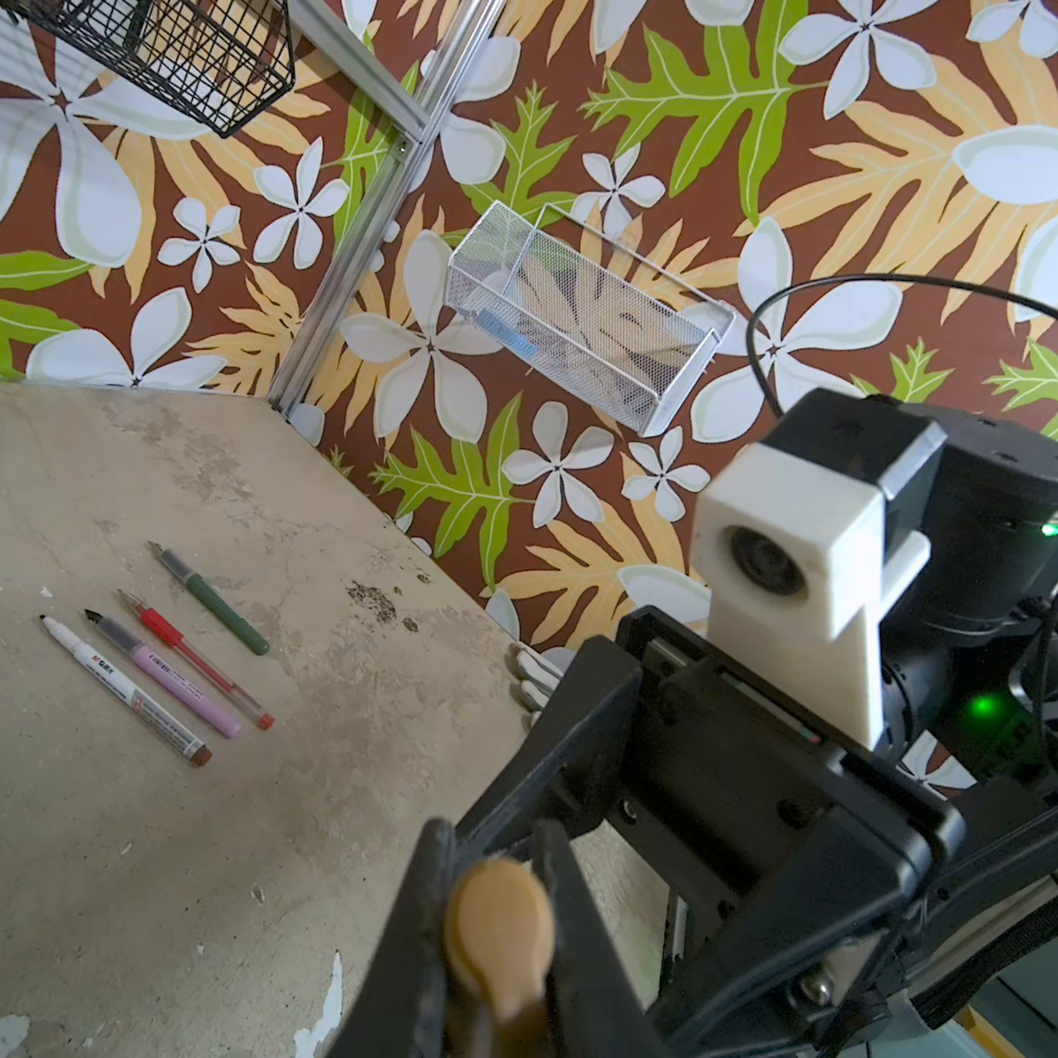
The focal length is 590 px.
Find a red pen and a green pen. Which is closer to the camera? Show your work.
Red pen: at (150, 614), depth ≈ 40.6 cm
Green pen: at (185, 575), depth ≈ 45.9 cm
Comparison: 40.6 < 45.9
Closer to the camera: red pen
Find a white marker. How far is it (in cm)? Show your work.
Location: (120, 685)
Edge pixels: (42, 615), (207, 760)
Size in the image = √((207 - 42)² + (760 - 615)²) = 220 px
True size ≈ 13.0 cm
Distance from the camera = focal length × true size / size in the image = 590 × 13.0 / 220 = 34.9 cm
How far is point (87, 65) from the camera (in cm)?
45.4
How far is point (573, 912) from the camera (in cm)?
7.4
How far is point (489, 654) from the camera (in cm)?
65.3
